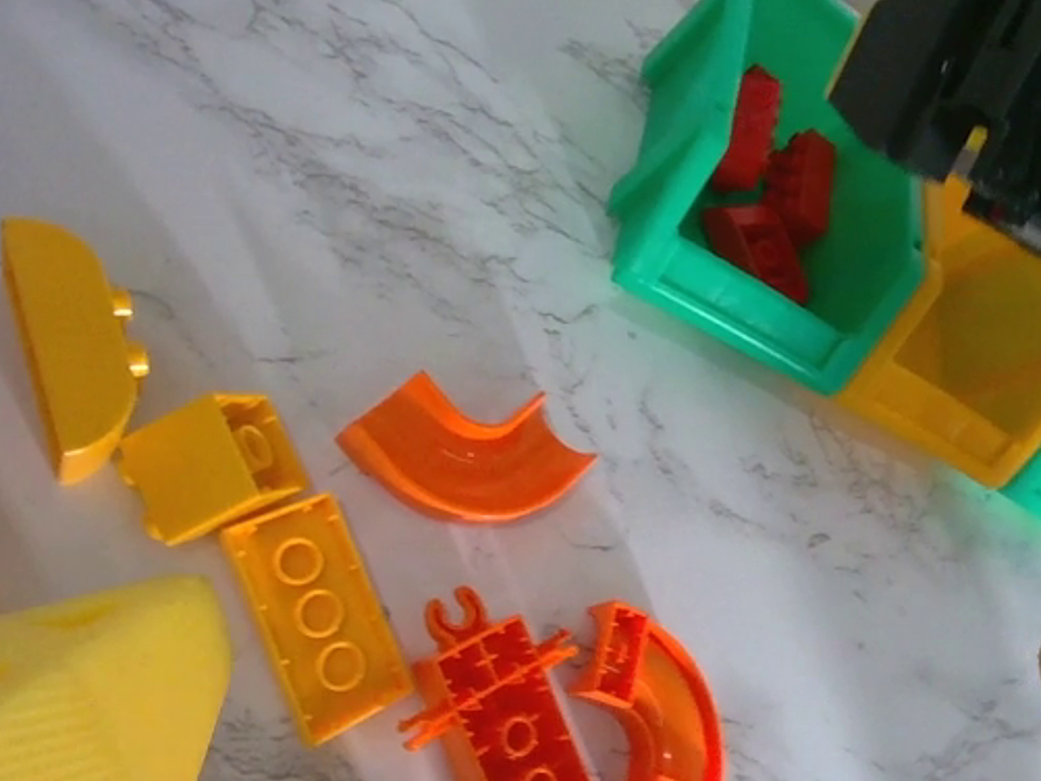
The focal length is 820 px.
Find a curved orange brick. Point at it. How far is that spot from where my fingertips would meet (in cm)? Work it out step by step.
Where the fingertips would meet: at (635, 624), depth ≈ 9.5 cm
Curved orange brick: at (464, 468), depth ≈ 26.9 cm
Ahead = object depth - fingertip depth = 26.9 - 9.5 = 17.4 cm
Right of the fingertips ≈ -5.5 cm
Down from the fingertips ≈ 0.3 cm
Distance = √(ahead² + right² + down²) = √(17.4² + (-5.5)² + 0.3²) = 18.3 cm
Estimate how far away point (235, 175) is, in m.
0.273
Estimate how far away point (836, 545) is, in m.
0.377
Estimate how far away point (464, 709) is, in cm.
23.4
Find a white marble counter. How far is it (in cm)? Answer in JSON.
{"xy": [381, 127], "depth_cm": 31.3}
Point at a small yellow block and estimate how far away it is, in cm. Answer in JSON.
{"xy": [202, 468], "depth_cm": 21.4}
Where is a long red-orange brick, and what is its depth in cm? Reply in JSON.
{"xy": [516, 738], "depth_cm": 24.2}
